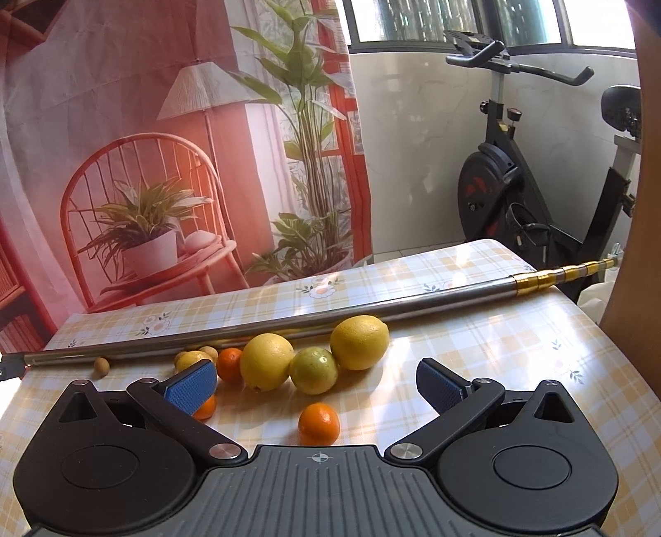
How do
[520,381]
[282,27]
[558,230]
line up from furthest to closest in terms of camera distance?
[558,230]
[282,27]
[520,381]

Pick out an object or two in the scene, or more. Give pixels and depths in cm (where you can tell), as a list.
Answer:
- checked tablecloth (496, 372)
- greenish lemon (314, 371): 27.7 cm
- metal pole (331, 316): 35.8 cm
- exercise bike (533, 188): 75.8 cm

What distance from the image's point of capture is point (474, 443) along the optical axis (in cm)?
5.6

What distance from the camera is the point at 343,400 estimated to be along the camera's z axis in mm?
285

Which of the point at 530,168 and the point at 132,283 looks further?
the point at 530,168

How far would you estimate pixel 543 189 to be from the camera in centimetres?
93.2

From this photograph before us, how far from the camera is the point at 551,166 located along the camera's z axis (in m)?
0.867

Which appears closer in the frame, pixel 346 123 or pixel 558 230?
pixel 558 230

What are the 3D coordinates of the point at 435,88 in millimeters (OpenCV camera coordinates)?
(528, -895, 1088)

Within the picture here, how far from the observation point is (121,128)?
1.644 feet

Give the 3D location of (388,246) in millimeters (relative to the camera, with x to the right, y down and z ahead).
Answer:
(349, -209, 1467)

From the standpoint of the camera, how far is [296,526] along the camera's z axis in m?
0.039

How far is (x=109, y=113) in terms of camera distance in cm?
46.9

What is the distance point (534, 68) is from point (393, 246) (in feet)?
3.495

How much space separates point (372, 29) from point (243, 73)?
928 mm

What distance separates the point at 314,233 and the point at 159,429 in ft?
2.923

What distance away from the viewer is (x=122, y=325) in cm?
47.3

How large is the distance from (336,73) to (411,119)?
1.817ft
